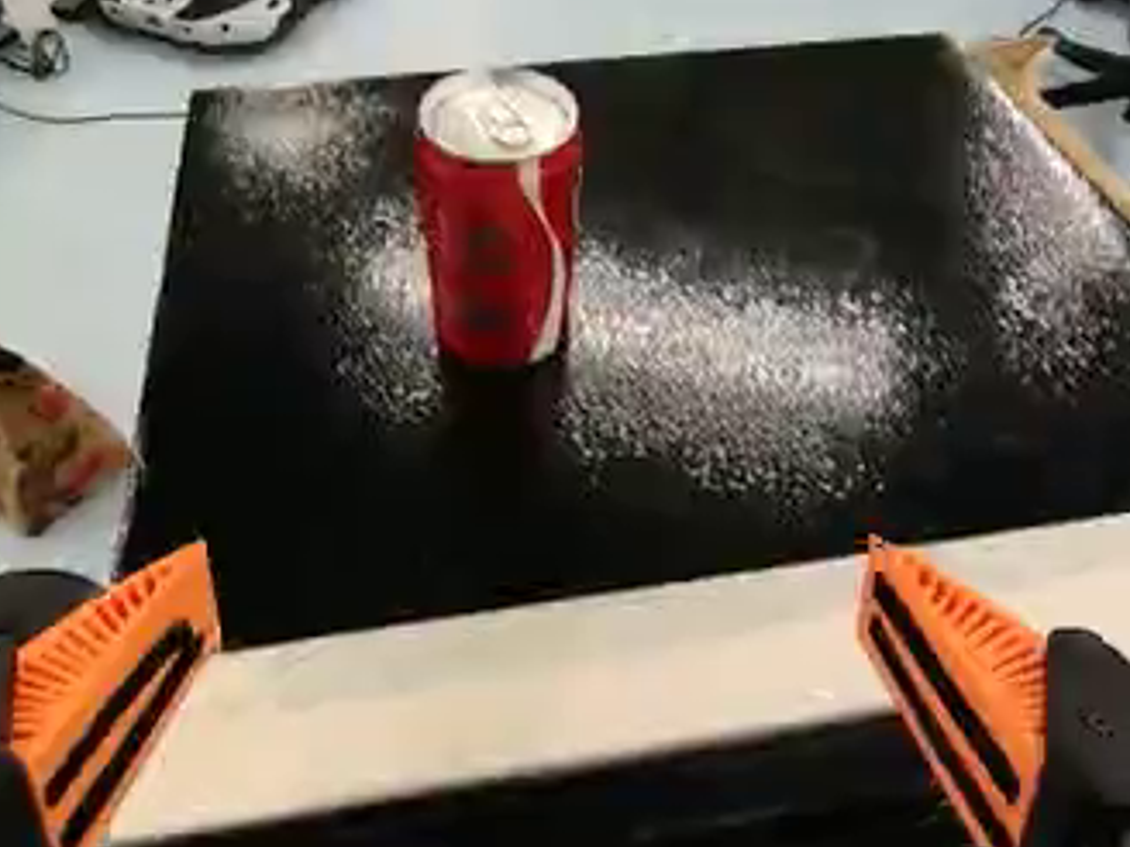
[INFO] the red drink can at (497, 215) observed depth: 287 millimetres
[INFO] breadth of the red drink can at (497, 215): 56 millimetres
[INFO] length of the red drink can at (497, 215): 116 millimetres
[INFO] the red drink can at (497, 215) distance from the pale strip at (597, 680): 158 millimetres
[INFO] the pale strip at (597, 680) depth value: 259 millimetres
